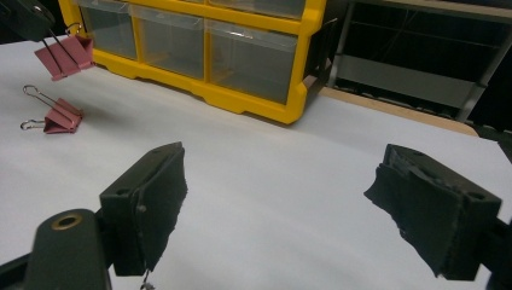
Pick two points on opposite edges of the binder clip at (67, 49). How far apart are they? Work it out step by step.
True size: about 4.3 cm
Endpoints: (42, 60), (92, 40)
Size in the image = sqrt((92 - 42)^2 + (60 - 40)^2) = 54 px
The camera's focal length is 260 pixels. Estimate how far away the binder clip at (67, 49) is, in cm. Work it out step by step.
Depth = focal length * true size / size in the image = 260 * 4.3 / 54 = 20.7 cm
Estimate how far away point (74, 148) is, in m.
0.26
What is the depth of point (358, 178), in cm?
25.8
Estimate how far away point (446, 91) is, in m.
1.46
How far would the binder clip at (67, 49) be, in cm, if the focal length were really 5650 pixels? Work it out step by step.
Depth = focal length * true size / size in the image = 5650 * 4.3 / 54 = 449.9 cm
